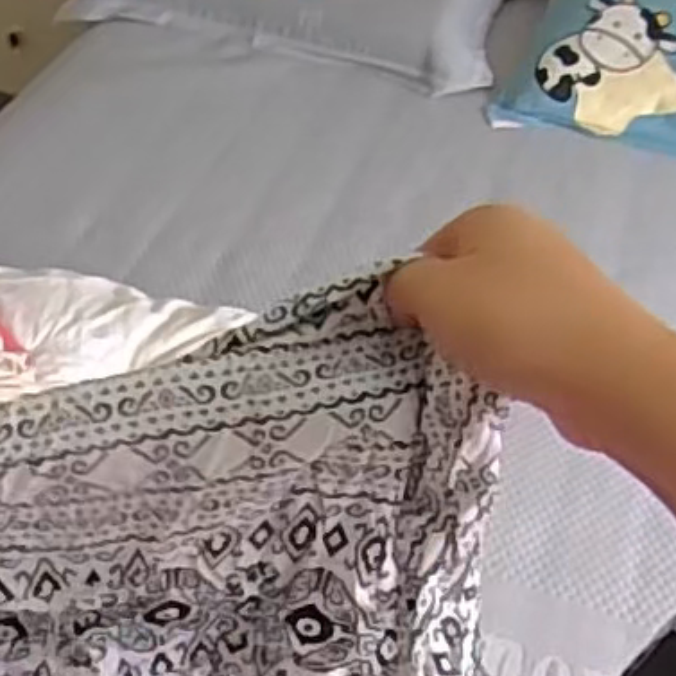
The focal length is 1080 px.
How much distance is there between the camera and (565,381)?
0.32 metres

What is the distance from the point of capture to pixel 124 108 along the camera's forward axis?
1610 millimetres

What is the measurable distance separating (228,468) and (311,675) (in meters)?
0.11

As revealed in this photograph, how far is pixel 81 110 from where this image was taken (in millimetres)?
1599

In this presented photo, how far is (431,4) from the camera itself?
68.94 inches

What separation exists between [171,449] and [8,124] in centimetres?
132.8

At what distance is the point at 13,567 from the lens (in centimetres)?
40.1

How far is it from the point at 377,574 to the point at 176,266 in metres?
1.04

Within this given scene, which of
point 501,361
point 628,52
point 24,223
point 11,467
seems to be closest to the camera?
point 501,361

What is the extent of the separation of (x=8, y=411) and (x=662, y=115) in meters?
1.44

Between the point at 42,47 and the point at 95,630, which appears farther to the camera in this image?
the point at 42,47

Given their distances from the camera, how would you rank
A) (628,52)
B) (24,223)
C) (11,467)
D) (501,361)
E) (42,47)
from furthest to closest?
(42,47)
(628,52)
(24,223)
(11,467)
(501,361)

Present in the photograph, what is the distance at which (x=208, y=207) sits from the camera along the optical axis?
4.911 feet

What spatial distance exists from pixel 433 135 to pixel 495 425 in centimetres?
125.5

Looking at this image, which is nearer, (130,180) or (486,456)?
(486,456)

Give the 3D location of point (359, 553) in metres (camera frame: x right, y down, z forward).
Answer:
(0.008, 0.084, 0.421)

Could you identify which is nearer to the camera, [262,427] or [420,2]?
[262,427]

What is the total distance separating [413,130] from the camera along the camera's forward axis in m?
1.62

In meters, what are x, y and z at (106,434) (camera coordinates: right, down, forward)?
(-0.080, 0.033, 0.369)

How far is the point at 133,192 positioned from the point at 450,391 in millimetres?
1188

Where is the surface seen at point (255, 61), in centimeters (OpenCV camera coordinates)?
(-13.2, -44.0, 171.5)

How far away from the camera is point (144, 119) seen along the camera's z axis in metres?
1.60

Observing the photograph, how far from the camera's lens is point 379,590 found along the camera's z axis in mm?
427
